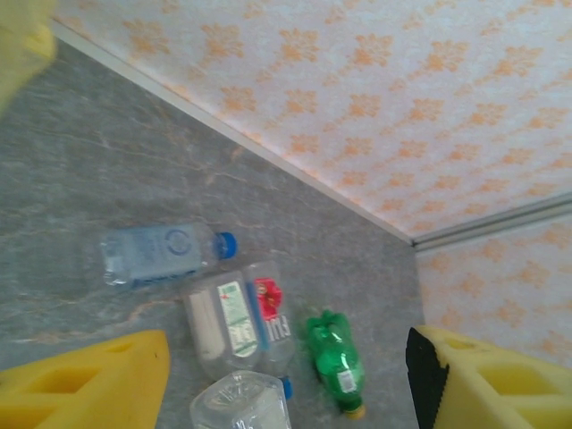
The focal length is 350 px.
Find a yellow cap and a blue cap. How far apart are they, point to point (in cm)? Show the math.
Yellow cap: at (356, 413), depth: about 49.9 cm
Blue cap: at (227, 246), depth: about 41.2 cm
Offset in the image plane: about 30.0 cm
Depth offset = 49.9 - 41.2 = 8.7 cm
Total distance = sqrt(offset in the image plane^2 + depth offset^2) = sqrt(30.0^2 + 8.7^2) = 31.2 cm
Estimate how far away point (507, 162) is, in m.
0.632
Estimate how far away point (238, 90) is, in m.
0.507
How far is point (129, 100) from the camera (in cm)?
43.1
